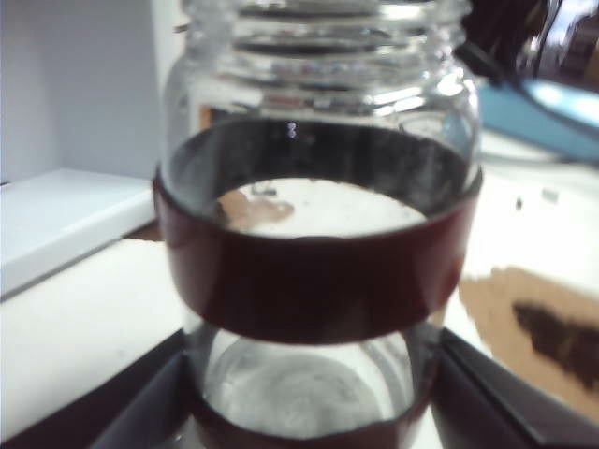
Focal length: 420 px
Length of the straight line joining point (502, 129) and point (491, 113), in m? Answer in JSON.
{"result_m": 0.020}
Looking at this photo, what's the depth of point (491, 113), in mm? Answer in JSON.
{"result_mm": 435}
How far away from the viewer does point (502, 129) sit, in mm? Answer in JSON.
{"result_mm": 429}
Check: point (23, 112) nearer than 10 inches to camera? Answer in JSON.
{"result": true}
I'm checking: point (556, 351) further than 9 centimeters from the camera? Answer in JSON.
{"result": true}
